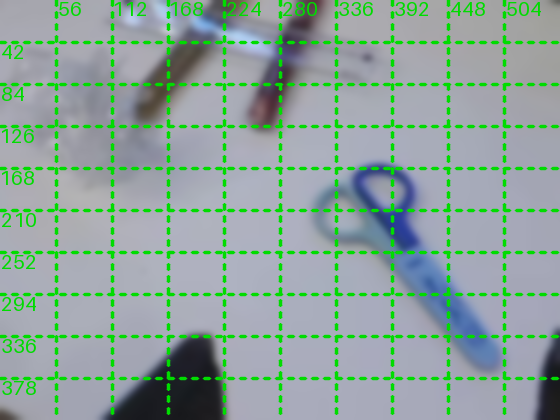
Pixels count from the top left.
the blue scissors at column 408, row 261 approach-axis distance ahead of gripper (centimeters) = 23.5
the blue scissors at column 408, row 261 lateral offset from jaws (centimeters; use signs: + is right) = +1.8
